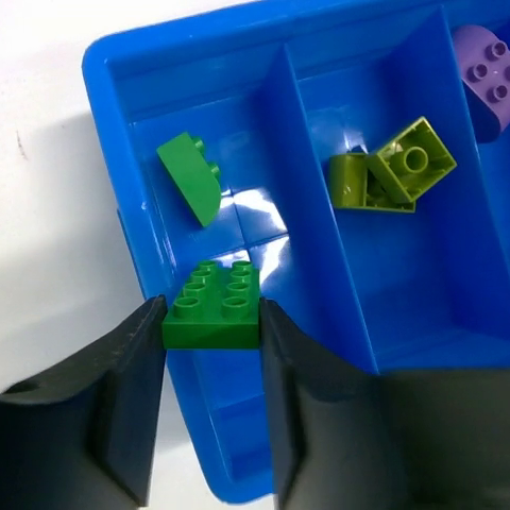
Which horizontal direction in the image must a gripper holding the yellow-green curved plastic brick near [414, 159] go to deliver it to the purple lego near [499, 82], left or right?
Right
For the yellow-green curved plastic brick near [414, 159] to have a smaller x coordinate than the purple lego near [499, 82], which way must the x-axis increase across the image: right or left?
Right
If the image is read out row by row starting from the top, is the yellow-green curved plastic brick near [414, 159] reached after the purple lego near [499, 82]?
Yes
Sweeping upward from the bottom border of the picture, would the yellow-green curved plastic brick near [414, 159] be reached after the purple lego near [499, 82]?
No
